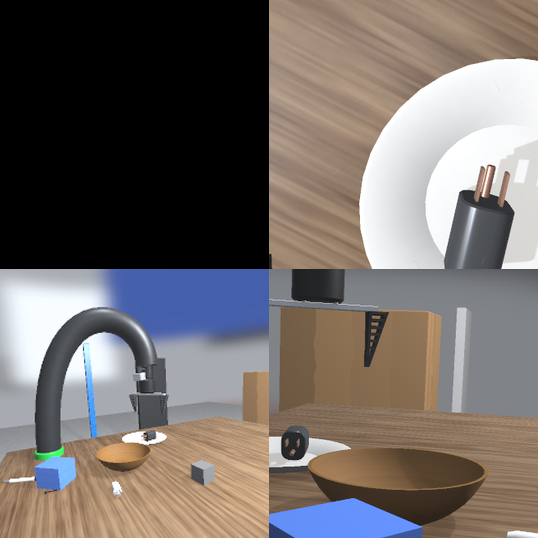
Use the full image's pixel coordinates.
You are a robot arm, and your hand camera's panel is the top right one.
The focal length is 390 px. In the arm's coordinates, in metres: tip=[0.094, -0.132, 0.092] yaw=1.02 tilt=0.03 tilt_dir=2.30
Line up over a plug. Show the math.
Plug: pixel (479, 234)
Going straight down, the gripper lands at: (441, 178)
Gap right in the image ≈ 0.017 m
Gap up in the image ≈ -0.020 m
Image right, in the arm's axes = (cos(yaw), sin(yaw)) = (cos(1.02), sin(1.02)) = (0.523, 0.852)
Image up, in the arm's axes = (-sin(yaw), cos(yaw)) = (-0.852, 0.523)
Move = gap right × image right + gap up × image up = 0.017 × (0.523, 0.852) + (-0.020) × (-0.852, 0.523) = (0.026, 0.004) m
Goal = tip + move = (0.094, -0.132) + (0.026, 0.004) = (0.120, -0.128) m
Distance to move = √(0.026² + 0.004²) = 0.026 m
Lined up to begin with (within 0.02 m)? 0.026 ≥ 0.02, so no
